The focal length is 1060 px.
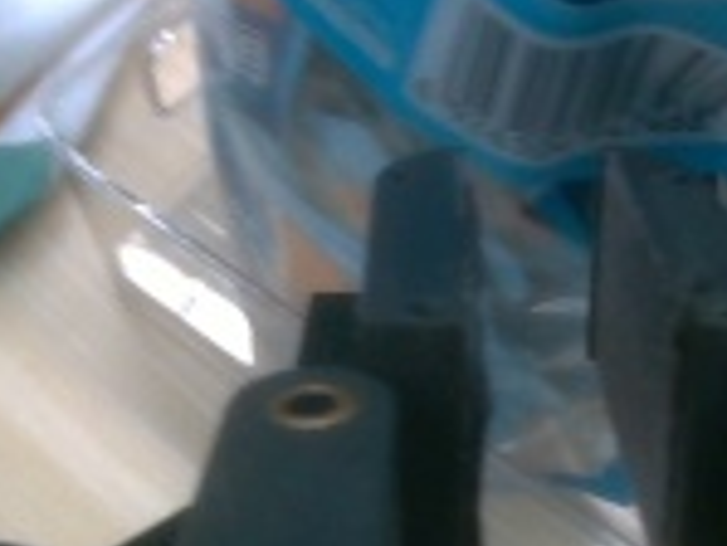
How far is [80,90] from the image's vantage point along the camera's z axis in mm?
329

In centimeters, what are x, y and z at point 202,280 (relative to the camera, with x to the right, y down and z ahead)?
(-4.6, 0.1, 31.2)

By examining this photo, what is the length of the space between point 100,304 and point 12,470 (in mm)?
50

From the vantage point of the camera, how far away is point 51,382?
29.9cm

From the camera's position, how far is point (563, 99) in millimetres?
137

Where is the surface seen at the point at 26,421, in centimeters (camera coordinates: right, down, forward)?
(-8.9, 3.9, 29.3)

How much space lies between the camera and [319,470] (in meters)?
0.066

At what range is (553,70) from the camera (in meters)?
0.133

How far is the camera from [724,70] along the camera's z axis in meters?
0.127

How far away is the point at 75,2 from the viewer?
1.063ft

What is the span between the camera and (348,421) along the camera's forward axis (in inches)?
2.76

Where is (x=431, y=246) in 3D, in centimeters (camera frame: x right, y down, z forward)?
(0.6, -0.2, 8.8)

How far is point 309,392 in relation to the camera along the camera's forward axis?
73mm
